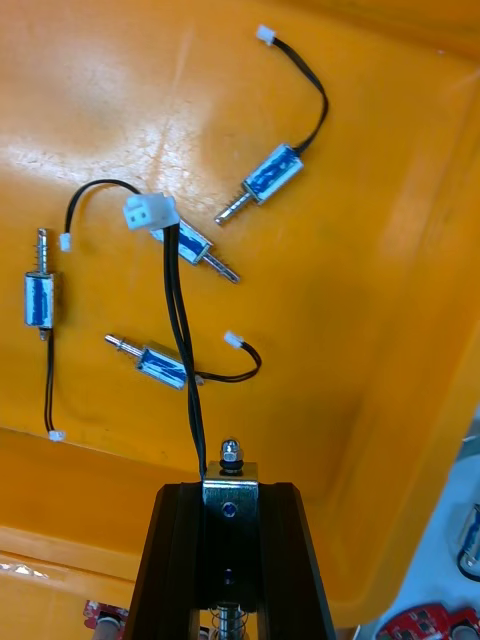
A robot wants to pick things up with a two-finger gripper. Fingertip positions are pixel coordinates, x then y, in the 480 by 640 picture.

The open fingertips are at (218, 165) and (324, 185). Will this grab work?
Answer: No

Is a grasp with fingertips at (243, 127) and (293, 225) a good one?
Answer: Yes

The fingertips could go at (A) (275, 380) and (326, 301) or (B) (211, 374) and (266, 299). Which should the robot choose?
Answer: B

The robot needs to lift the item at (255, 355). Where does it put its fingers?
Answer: [[209, 365], [283, 337]]

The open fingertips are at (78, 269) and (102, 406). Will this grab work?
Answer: No

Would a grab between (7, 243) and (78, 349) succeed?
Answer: Yes

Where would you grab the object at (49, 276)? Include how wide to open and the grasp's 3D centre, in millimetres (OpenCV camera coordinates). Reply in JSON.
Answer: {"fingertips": [[15, 274], [81, 281]], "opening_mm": 38, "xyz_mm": [-103, -18, 220]}

